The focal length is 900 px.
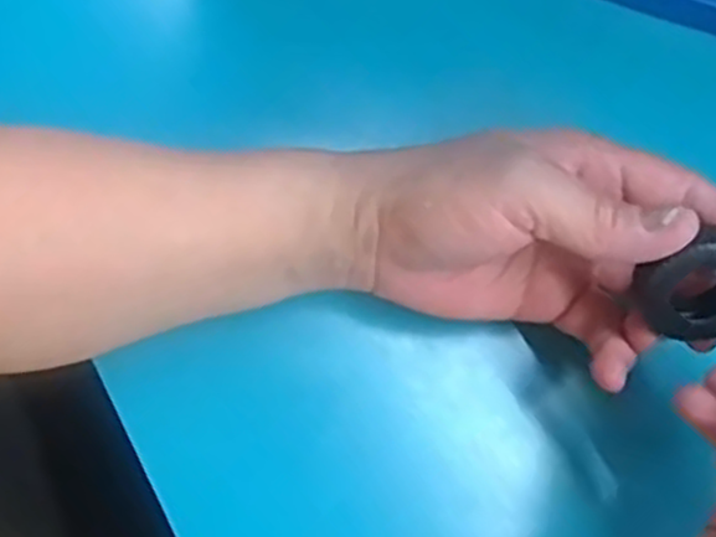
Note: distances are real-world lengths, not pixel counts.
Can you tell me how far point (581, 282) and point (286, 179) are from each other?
0.374 feet

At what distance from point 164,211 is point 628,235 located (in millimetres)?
150

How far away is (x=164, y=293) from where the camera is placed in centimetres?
31.1

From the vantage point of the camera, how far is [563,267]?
1.092ft

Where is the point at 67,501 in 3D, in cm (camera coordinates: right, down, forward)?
(-17.5, 13.9, 54.7)

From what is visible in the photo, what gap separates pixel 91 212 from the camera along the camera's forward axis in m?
0.292

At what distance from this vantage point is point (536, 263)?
0.329 metres

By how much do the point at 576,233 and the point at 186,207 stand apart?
0.127 metres

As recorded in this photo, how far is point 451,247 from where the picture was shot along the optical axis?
0.296 metres

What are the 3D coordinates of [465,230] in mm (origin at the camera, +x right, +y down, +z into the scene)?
(34, -13, 291)

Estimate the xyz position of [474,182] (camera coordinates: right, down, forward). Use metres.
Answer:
(0.037, -0.028, 0.288)

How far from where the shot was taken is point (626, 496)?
35.7 centimetres

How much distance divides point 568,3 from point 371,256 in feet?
0.757

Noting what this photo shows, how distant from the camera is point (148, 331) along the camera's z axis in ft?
1.073

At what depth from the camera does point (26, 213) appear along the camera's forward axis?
11.30 inches

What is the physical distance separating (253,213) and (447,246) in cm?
6.6

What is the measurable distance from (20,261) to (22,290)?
0.012 m

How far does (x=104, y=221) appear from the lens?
0.966 feet
